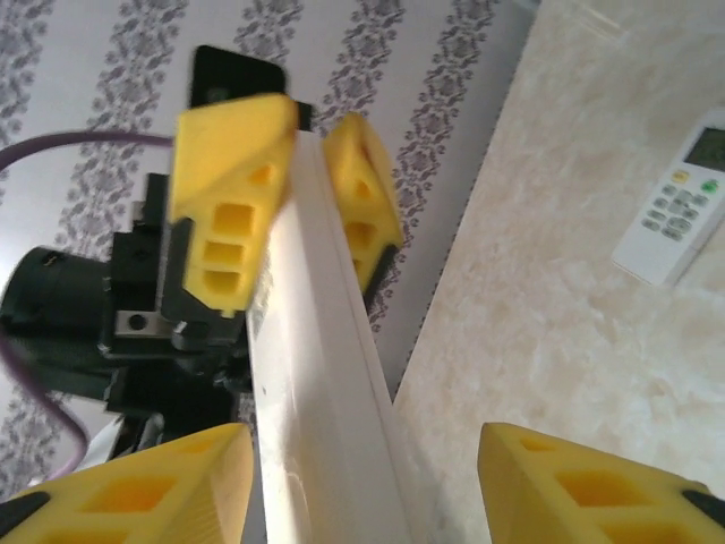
Along the gripper's pointing direction, would the white remote near 683,210 lie beyond a 53 cm advance? no
gripper to the white remote near 683,210: go left or go right? right
